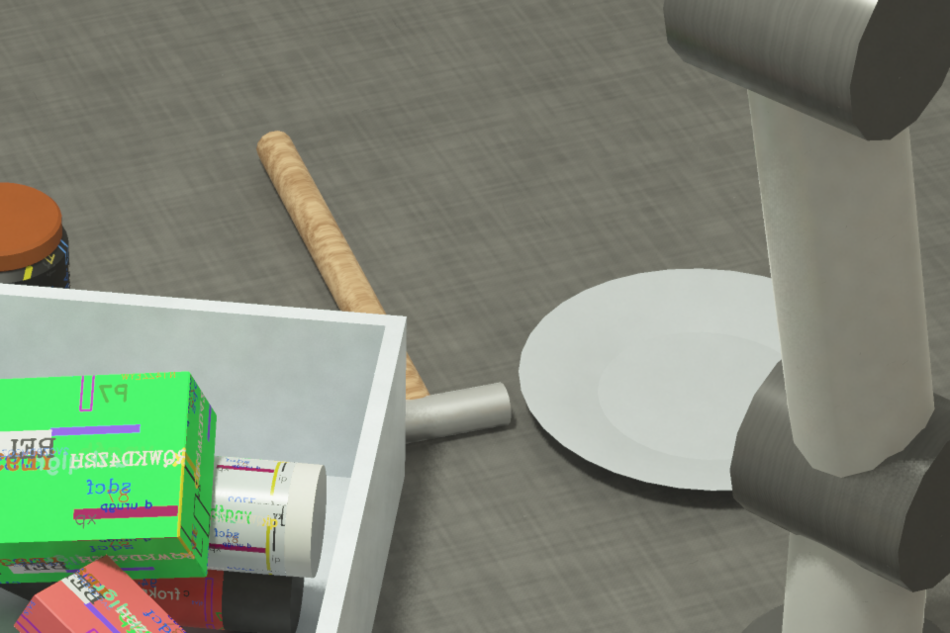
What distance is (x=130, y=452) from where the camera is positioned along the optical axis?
2369 millimetres

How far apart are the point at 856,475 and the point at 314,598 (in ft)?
1.264

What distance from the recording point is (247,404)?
261.6 cm

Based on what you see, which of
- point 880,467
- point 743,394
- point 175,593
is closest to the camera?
point 880,467

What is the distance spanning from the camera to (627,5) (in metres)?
3.107

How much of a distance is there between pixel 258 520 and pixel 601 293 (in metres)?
0.428

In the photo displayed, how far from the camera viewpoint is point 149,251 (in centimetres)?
284.0

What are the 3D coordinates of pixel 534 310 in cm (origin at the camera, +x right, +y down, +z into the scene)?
(3.9, -0.4, 279.4)

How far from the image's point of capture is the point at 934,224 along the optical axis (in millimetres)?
2884

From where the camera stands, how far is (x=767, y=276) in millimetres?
2830

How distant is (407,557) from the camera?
8.470ft

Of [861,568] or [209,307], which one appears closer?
[861,568]

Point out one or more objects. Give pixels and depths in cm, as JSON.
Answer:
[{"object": "hammer", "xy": [362, 298], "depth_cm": 275.7}]

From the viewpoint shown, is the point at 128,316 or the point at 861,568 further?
the point at 128,316

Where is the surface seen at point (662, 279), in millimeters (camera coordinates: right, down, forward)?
(122, -24, 2794)

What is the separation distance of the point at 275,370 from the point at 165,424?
0.768ft

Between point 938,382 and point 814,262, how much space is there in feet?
1.819

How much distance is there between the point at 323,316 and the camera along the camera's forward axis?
8.452ft
